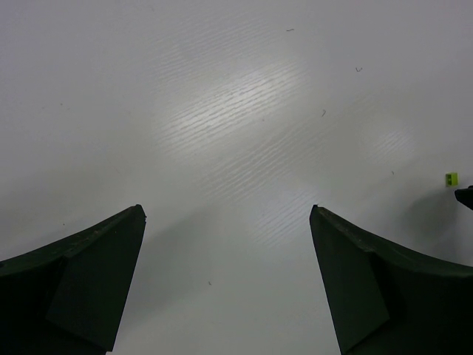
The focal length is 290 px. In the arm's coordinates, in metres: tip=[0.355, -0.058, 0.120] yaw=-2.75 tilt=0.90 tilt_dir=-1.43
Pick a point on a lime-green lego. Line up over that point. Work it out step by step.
Lime-green lego: pixel (452, 177)
Where the gripper would land: (193, 197)
Error right in the image ~ 0.329 m
Error up in the image ~ 0.017 m
Image right, in the arm's axes = (cos(yaw), sin(yaw)) = (cos(-2.75), sin(-2.75)) = (-0.924, -0.382)
Image up, in the arm's axes = (-sin(yaw), cos(yaw)) = (0.382, -0.924)
Move = error right * image right + error up * image up = 0.329 * (-0.924, -0.382) + 0.017 * (0.382, -0.924) = (-0.298, -0.141) m
Target = tip + move = (0.355, -0.058) + (-0.298, -0.141) = (0.057, -0.199) m
Distance to move = sqrt((-0.298)**2 + (-0.141)**2) = 0.330 m
Already lined up (within 0.02 m)? 0.330 >= 0.02, so no
